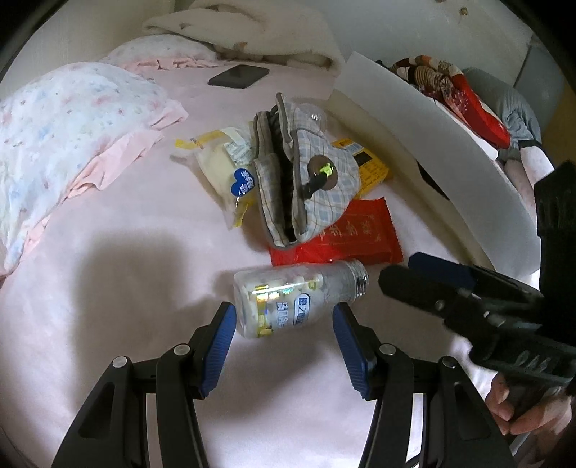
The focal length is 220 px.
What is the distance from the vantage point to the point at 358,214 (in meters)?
0.177

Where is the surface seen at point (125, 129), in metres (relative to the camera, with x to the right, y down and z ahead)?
(-0.186, -0.140, 0.180)

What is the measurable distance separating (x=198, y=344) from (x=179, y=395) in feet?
0.089

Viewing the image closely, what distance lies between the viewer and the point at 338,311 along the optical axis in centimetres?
10.0

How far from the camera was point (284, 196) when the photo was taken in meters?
0.139

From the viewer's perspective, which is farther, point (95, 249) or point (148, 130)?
point (148, 130)

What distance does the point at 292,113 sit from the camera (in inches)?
5.62

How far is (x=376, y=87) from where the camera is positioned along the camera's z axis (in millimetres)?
188

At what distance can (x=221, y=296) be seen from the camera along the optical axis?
0.138 m

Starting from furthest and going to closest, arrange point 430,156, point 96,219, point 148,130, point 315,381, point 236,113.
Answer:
point 236,113
point 148,130
point 430,156
point 96,219
point 315,381

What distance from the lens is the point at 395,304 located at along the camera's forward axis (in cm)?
15.7

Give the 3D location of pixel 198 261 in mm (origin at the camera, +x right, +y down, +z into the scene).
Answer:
(-60, 8, 147)

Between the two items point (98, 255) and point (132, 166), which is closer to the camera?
point (98, 255)

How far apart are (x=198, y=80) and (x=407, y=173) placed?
430 mm

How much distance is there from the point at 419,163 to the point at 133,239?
0.279 meters

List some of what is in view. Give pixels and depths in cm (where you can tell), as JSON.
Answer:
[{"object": "white box", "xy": [432, 143], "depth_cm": 16.8}, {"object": "yellow-and-white snack bag", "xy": [223, 169], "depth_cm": 16.4}, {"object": "clear uncapped bottle", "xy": [288, 298]}, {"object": "pink bed sheet", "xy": [107, 273], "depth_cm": 12.5}, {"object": "plaid pouch", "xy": [298, 179], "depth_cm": 12.0}, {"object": "folded white blanket", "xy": [251, 28]}]

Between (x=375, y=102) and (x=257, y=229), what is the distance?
20.1cm

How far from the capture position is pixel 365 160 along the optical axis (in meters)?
0.221
